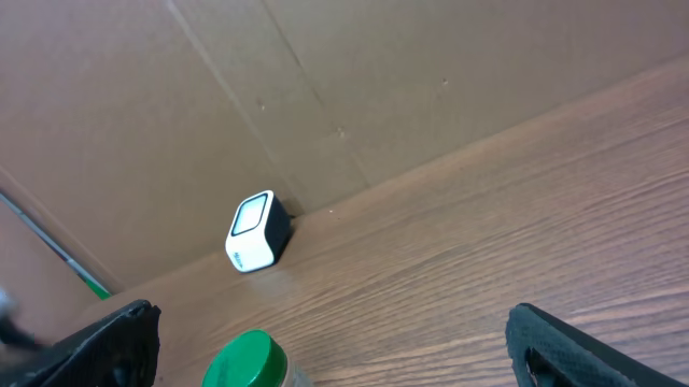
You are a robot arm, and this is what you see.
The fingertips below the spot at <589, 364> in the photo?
no

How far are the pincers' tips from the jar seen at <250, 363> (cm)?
21.4

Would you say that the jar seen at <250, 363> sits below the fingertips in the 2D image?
yes

